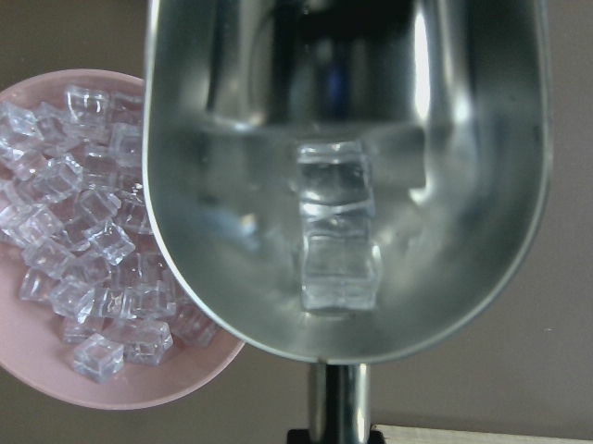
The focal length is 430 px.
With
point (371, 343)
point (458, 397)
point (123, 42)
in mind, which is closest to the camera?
point (371, 343)

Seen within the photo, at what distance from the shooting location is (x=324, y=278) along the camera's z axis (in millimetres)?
133

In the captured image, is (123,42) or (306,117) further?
(123,42)

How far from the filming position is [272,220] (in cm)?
14.3

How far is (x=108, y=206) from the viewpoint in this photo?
0.892 feet

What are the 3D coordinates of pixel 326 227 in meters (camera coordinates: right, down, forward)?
(0.009, 0.002, 0.138)

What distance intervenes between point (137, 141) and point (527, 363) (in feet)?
1.09

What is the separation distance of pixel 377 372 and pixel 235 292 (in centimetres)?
24.8

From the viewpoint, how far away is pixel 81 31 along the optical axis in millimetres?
318

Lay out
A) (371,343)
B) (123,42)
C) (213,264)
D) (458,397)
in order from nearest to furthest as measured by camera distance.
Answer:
(371,343)
(213,264)
(123,42)
(458,397)

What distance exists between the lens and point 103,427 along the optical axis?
0.37 m

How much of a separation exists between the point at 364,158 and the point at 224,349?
164 millimetres

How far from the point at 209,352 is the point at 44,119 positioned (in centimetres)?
17.5

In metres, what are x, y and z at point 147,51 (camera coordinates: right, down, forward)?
(-0.048, -0.055, 0.138)

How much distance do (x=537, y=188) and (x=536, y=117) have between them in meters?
0.02

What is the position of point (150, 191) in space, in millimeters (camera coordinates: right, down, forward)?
(-48, -9, 139)

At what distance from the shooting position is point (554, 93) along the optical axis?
11.98 inches

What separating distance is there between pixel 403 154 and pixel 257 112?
0.05 meters

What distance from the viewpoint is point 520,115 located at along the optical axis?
14.1 centimetres

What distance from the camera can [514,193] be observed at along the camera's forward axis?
0.459 ft

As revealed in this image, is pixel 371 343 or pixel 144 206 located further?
pixel 144 206

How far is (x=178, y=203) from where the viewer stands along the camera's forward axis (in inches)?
5.59

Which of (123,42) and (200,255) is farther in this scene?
(123,42)
